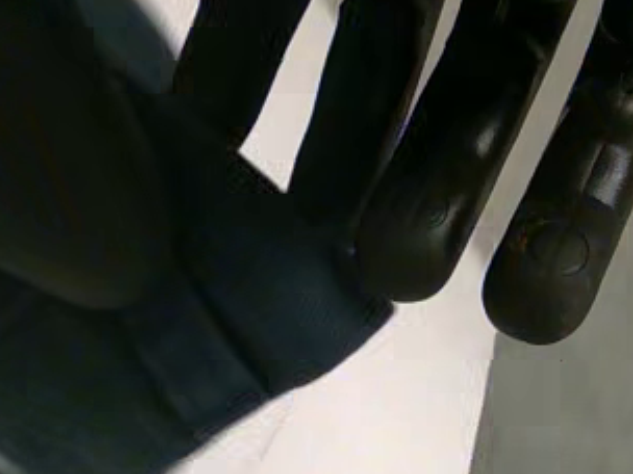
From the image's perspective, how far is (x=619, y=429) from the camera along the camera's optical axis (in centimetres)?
73.9

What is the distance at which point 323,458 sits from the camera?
352 millimetres

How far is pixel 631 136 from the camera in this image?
11.7 centimetres

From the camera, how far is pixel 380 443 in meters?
0.40

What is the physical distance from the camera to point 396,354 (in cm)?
46.9

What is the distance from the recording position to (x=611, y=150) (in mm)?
117

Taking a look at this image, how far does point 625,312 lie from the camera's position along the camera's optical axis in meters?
0.70

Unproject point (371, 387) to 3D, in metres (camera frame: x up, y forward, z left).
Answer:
(-0.079, 0.424, -0.029)

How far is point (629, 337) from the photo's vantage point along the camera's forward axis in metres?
0.71

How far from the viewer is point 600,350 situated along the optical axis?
0.72 m
